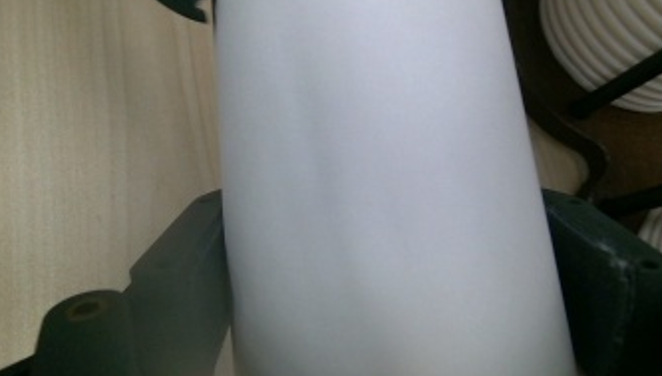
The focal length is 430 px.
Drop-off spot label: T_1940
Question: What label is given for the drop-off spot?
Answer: The drop-off spot is labelled T_1940.

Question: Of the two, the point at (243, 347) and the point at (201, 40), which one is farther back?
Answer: the point at (201, 40)

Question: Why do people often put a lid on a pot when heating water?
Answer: A lid keeps the heat in, so the water boils sooner.

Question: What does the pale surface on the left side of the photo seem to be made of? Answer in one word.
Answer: Wood

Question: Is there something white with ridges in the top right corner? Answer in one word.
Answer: Yes

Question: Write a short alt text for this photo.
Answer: A smooth white object sits between two dark gripper fingers.

